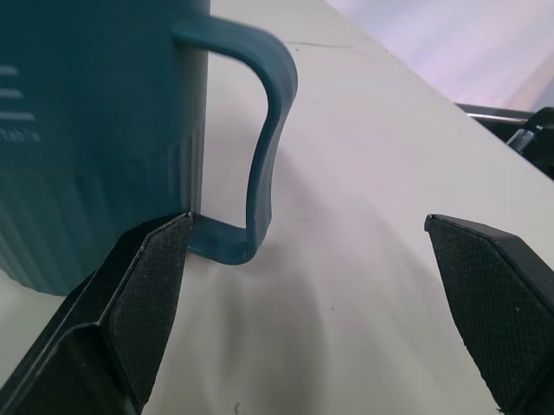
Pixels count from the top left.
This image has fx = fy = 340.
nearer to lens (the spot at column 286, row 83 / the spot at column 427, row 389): The spot at column 286, row 83.
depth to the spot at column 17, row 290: 116 mm.
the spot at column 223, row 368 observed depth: 109 mm.
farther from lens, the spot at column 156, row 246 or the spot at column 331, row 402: The spot at column 331, row 402.
